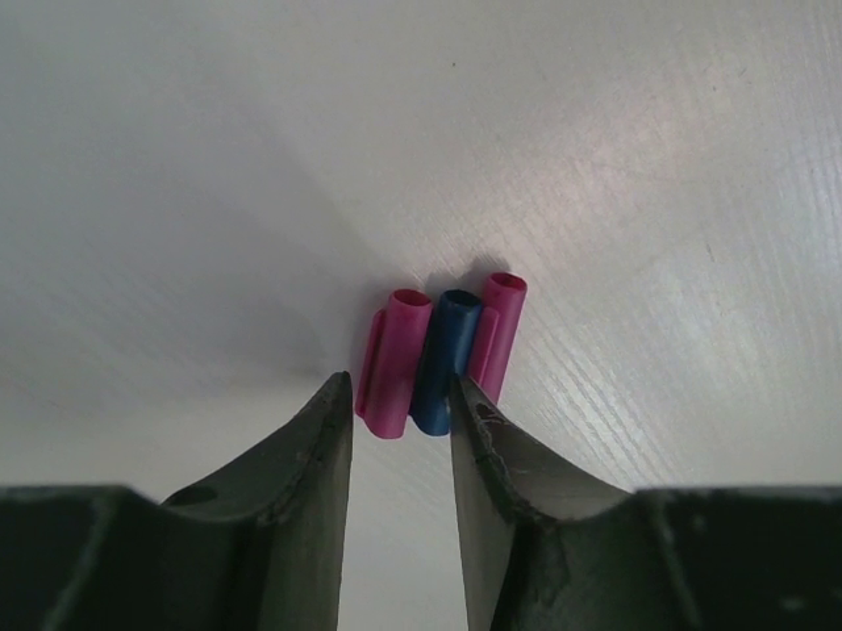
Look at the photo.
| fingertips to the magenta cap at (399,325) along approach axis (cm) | 0.7 |
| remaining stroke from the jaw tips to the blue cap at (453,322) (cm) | 1.0 |
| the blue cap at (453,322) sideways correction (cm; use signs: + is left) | -1.3 |
